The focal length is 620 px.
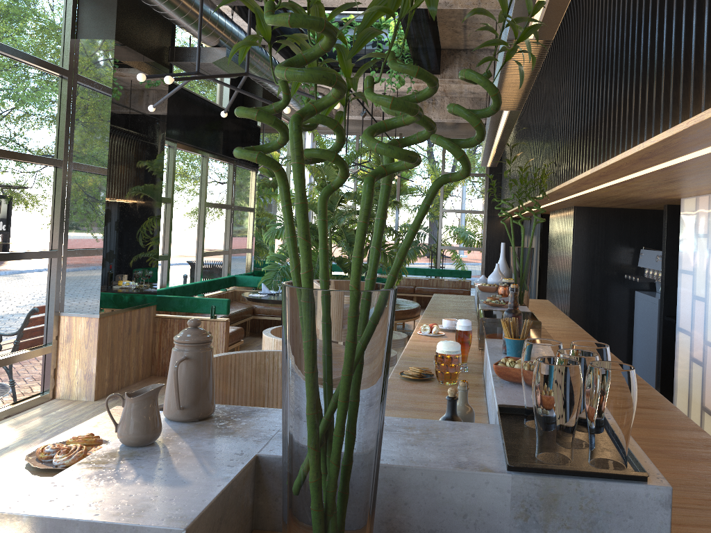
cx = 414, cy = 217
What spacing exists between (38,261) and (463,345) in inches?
173

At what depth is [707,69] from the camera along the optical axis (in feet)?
6.13

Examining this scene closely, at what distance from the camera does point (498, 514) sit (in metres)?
1.21

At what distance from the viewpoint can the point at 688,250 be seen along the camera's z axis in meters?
4.82

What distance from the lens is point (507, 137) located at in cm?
407

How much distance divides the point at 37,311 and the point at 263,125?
4.96 meters

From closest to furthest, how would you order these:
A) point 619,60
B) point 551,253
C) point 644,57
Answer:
point 644,57, point 619,60, point 551,253

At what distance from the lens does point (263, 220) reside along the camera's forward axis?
990cm

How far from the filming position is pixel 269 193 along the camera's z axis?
33.3 feet

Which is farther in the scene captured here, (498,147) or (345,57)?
(498,147)

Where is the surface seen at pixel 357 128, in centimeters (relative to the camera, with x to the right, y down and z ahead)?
(-125, -196, 1367)

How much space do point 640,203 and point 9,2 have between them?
227 inches

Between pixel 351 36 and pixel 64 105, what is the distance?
4572 mm

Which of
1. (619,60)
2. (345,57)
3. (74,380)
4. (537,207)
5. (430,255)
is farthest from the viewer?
(430,255)

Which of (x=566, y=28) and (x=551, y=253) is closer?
(x=566, y=28)

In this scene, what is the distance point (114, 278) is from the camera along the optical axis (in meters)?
5.77

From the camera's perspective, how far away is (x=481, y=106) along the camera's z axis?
12.7m

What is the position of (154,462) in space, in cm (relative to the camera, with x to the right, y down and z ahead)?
(-50, 47, 119)

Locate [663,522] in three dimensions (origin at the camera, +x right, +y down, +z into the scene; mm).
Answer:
(479, 587, 1184)

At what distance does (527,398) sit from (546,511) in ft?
1.10

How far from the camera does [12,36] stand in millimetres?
4955

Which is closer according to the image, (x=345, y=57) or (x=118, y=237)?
(x=345, y=57)

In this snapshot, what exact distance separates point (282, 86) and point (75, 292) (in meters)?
5.33
